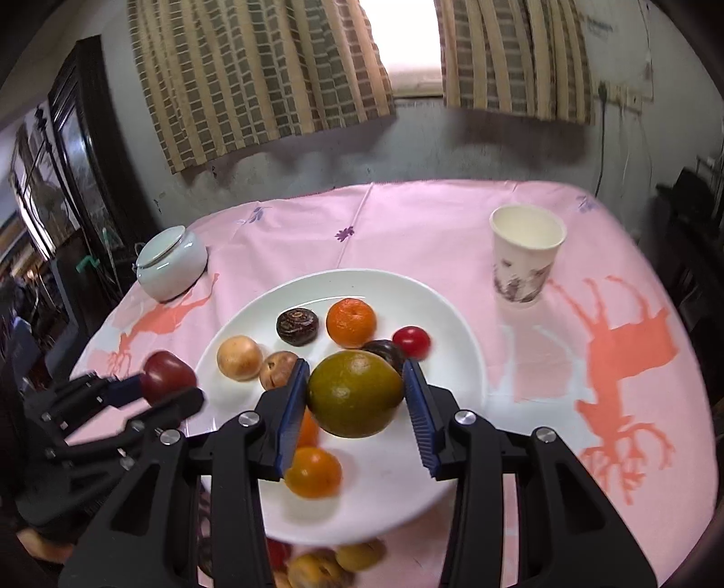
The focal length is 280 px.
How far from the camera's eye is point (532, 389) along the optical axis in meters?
0.183

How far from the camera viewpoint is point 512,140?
2.255ft

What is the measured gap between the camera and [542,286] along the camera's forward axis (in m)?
0.227

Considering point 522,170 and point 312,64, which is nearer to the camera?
point 312,64

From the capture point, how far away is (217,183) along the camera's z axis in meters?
1.005

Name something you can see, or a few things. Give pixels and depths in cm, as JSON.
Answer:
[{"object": "paper cup", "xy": [525, 258], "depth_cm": 19.6}, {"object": "green-yellow citrus fruit", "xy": [355, 393], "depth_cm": 9.8}]

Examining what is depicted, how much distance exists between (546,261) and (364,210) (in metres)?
0.289

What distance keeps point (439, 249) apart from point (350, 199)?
208mm

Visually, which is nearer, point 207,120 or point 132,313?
point 132,313

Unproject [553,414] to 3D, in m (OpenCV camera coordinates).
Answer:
(0.150, 0.092, 0.161)

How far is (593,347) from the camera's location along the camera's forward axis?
0.182 metres

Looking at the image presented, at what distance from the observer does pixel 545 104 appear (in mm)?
444

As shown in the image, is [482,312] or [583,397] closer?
[583,397]

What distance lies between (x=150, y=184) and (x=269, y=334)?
139.4 cm

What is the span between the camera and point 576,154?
624mm

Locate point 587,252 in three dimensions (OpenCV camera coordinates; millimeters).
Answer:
(290, -55, 261)

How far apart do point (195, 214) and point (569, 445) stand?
145.1 cm

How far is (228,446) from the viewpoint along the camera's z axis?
2.39 inches
